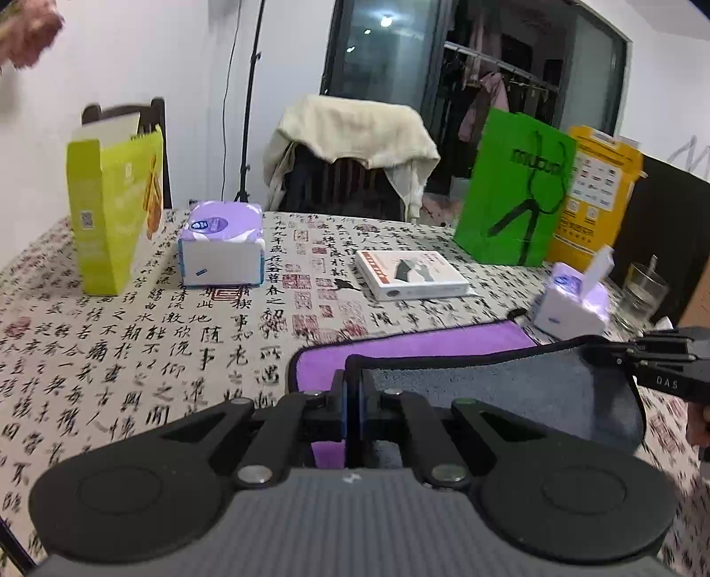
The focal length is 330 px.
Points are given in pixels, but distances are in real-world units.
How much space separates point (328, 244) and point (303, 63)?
1452 mm

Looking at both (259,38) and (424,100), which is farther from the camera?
(424,100)

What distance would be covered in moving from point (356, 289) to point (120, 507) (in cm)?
37.8

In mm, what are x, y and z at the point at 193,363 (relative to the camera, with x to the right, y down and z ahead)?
(-140, 60, 263)

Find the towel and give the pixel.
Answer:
(502, 391)

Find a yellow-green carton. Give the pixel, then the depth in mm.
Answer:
[111, 213], 278 mm

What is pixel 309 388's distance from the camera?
0.258m

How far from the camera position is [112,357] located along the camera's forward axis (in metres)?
0.244

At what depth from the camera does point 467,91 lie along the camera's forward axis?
2619mm

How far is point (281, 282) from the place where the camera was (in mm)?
399

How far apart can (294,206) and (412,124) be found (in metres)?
0.582

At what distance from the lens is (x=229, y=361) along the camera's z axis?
0.901ft

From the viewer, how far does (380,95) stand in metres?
1.730

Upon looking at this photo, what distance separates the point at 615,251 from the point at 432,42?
1.670 meters

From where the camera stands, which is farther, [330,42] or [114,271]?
[330,42]

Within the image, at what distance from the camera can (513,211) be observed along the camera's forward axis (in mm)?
508

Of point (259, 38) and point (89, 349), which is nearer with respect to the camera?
point (89, 349)

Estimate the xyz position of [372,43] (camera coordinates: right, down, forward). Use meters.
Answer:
(0.111, -1.479, 1.538)

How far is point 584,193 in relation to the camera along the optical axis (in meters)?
0.510
